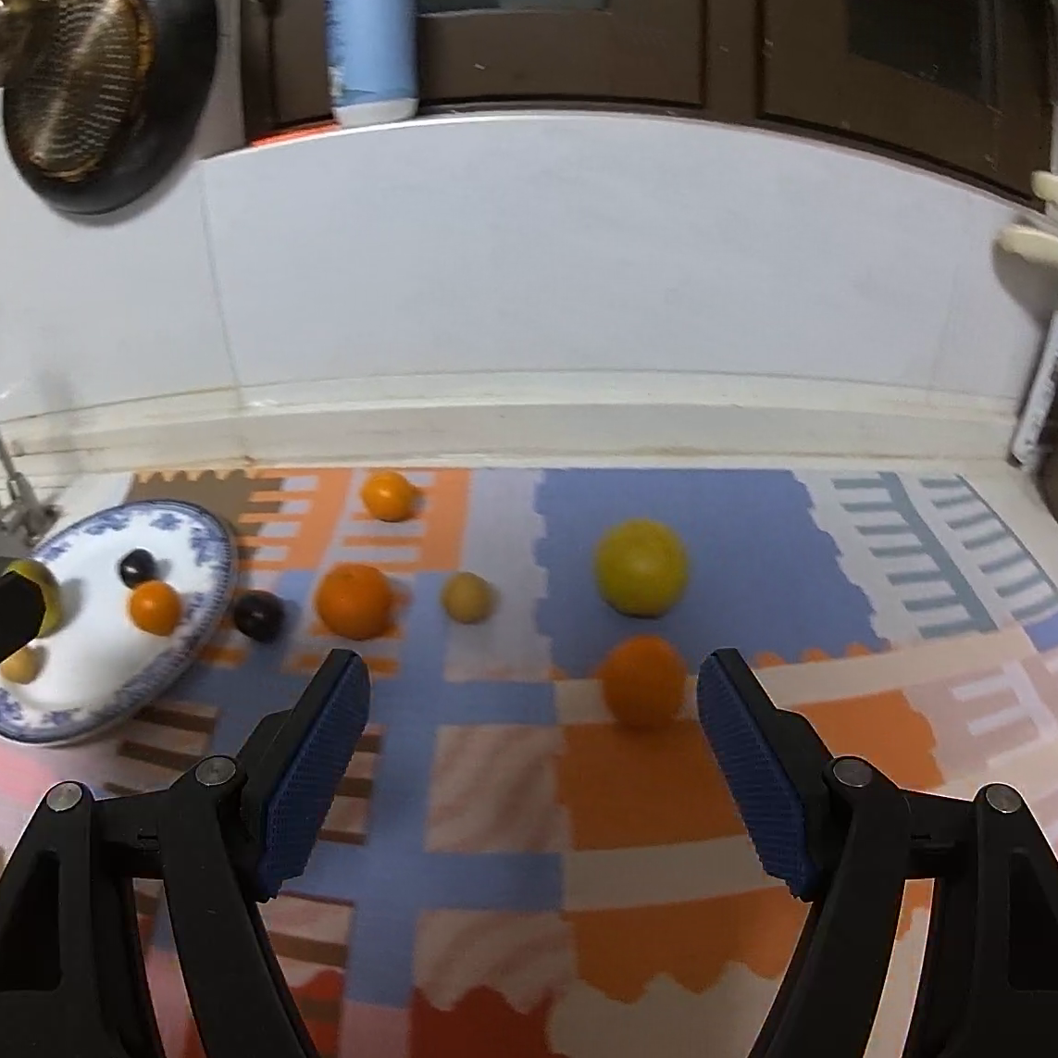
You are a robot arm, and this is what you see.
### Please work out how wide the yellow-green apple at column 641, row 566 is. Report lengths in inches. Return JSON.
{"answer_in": 2}

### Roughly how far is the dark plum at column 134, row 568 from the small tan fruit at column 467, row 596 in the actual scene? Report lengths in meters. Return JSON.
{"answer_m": 0.21}

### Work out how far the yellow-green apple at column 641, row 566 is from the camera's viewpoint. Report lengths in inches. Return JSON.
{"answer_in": 11}

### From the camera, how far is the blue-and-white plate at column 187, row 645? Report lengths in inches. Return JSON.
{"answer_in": 10}

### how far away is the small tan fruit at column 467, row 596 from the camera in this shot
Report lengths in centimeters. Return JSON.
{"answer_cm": 28}

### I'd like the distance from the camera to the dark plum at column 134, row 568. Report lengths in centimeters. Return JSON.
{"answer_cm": 29}

